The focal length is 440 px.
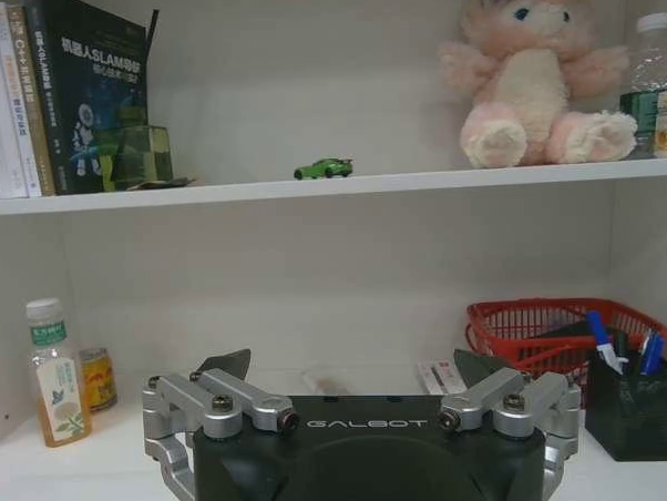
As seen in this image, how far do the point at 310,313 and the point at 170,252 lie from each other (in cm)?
27.4

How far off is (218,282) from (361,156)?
13.15 inches

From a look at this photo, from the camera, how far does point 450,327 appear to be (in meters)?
0.773

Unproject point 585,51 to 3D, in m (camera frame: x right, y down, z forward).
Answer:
(0.343, -0.270, 0.595)

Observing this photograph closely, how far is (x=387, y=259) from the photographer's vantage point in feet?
2.486

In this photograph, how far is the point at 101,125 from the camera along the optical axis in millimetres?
630

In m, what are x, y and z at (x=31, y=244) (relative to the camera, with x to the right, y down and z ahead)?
(-0.494, -0.010, 0.707)

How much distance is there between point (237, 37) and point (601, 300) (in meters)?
0.742

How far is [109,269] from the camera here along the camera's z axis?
790 mm

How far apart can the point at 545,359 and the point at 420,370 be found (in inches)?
7.92

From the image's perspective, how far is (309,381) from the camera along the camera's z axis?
0.730 meters

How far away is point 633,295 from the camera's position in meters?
0.679

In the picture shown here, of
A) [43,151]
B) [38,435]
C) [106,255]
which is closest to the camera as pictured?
[43,151]

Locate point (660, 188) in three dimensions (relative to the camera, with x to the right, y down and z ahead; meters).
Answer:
(0.457, -0.086, 0.608)

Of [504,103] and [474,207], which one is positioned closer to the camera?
[504,103]

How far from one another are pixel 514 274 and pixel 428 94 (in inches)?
13.21

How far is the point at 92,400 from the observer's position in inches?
26.45

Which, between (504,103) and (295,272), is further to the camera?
(295,272)

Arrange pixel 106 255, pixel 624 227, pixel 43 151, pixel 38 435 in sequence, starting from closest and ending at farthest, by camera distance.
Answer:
pixel 43 151 → pixel 38 435 → pixel 624 227 → pixel 106 255

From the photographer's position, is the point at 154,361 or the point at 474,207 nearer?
the point at 474,207

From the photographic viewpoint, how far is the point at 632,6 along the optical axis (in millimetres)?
653

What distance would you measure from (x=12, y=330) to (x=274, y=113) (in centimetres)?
53.0

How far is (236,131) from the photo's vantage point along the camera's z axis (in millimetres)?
734
